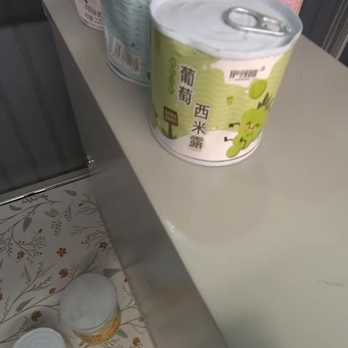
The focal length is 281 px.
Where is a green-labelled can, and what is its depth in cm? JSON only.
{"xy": [221, 75], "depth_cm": 12.6}
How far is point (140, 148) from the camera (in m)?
0.17
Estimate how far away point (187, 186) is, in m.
0.16
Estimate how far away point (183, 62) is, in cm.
12.9
